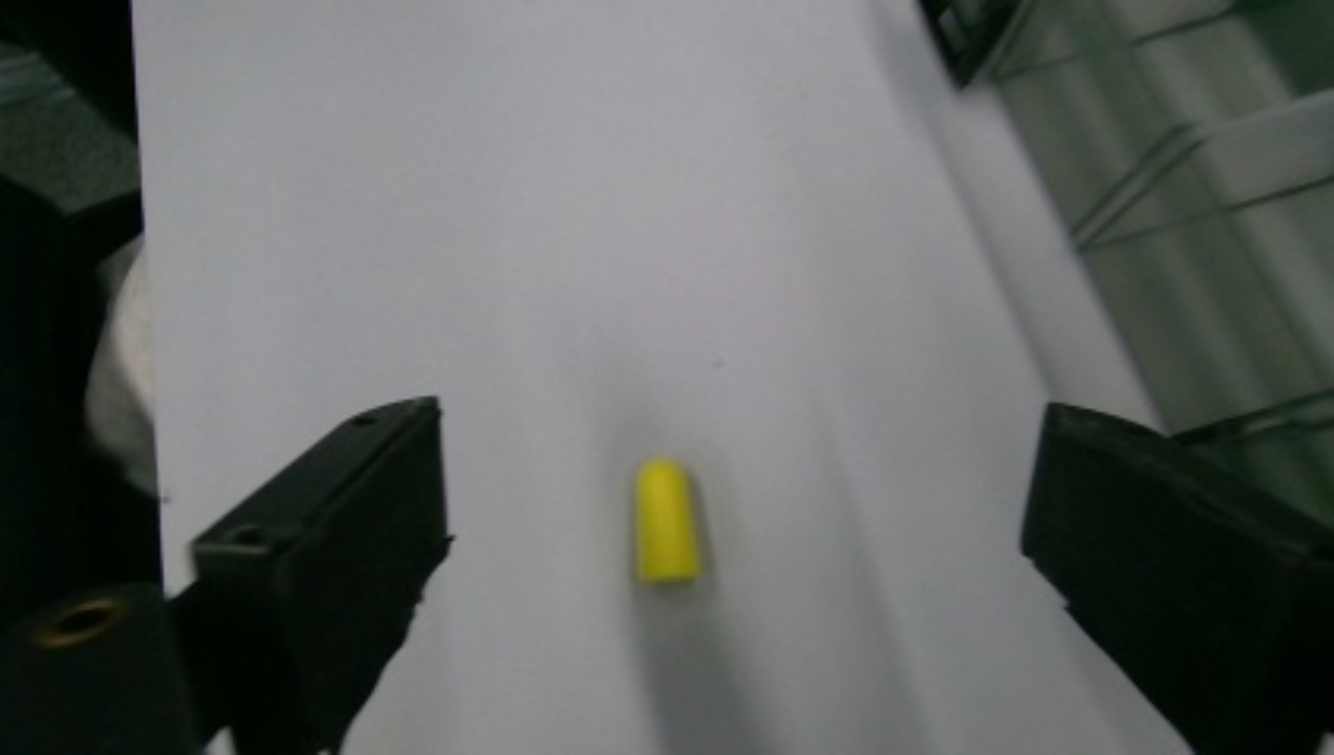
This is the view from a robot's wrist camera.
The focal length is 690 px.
(1) What's the range from the camera to the yellow earplug? Reply in plain English.
Solution: Looks like 0.137 metres.
(2) Planning a pinch grasp on the yellow earplug: how wide is it? Reply in plain English.
Solution: Around 0.011 metres, I'd say.
(3) Before I go further, how long is the yellow earplug? Reply in plain English.
Solution: around 0.024 metres
